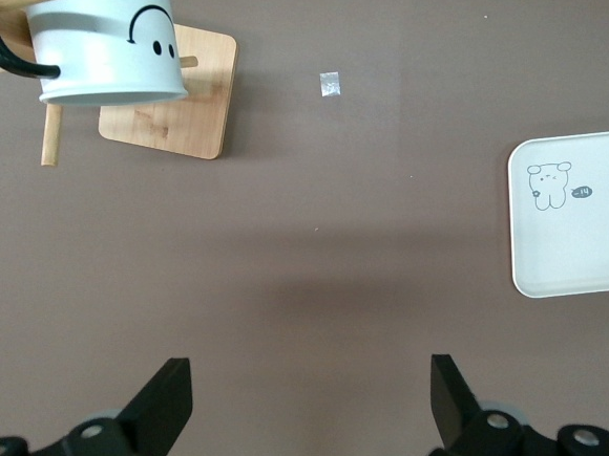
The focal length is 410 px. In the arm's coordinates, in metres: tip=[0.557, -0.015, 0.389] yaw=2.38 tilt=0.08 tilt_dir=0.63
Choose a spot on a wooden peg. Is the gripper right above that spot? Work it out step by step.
Wooden peg: pixel (55, 110)
Where the gripper would land: (335, 209)
Gap right in the picture ≈ -0.199 m
Gap up in the picture ≈ 0.118 m
Picture right, in the arm's axes = (cos(yaw), sin(yaw)) = (cos(2.38), sin(2.38)) = (-0.724, 0.690)
Picture up, in the arm's axes = (-sin(yaw), cos(yaw)) = (-0.690, -0.724)
Move = gap right × picture right + gap up × picture up = -0.199 × (-0.724, 0.690) + 0.118 × (-0.690, -0.724) = (0.063, -0.223) m
Goal = tip + move = (0.557, -0.015) + (0.063, -0.223) = (0.620, -0.238) m
Distance to move = √(0.063² + (-0.223)²) = 0.232 m
Lined up (within 0.02 m)? 0.232 ≥ 0.02, so no
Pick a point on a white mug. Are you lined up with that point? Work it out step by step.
White mug: pixel (103, 40)
Where the gripper would land: (335, 209)
Gap right in the picture ≈ -0.132 m
Gap up in the picture ≈ 0.155 m
Picture right, in the arm's axes = (cos(yaw), sin(yaw)) = (cos(2.38), sin(2.38)) = (-0.724, 0.690)
Picture up, in the arm's axes = (-sin(yaw), cos(yaw)) = (-0.690, -0.724)
Move = gap right × picture right + gap up × picture up = -0.132 × (-0.724, 0.690) + 0.155 × (-0.690, -0.724) = (-0.011, -0.203) m
Goal = tip + move = (0.557, -0.015) + (-0.011, -0.203) = (0.546, -0.218) m
Distance to move = √((-0.011)² + (-0.203)²) = 0.203 m
Lined up (within 0.02 m)? 0.203 ≥ 0.02, so no
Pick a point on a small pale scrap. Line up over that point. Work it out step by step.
Small pale scrap: pixel (330, 81)
Where the gripper would land: (335, 209)
Gap right in the picture ≈ -0.004 m
Gap up in the picture ≈ 0.169 m
Picture right, in the arm's axes = (cos(yaw), sin(yaw)) = (cos(2.38), sin(2.38)) = (-0.724, 0.690)
Picture up, in the arm's axes = (-sin(yaw), cos(yaw)) = (-0.690, -0.724)
Move = gap right × picture right + gap up × picture up = -0.004 × (-0.724, 0.690) + 0.169 × (-0.690, -0.724) = (-0.114, -0.125) m
Goal = tip + move = (0.557, -0.015) + (-0.114, -0.125) = (0.443, -0.140) m
Distance to move = √((-0.114)² + (-0.125)²) = 0.169 m
Lined up before the move (within 0.02 m)? 0.169 ≥ 0.02, so no
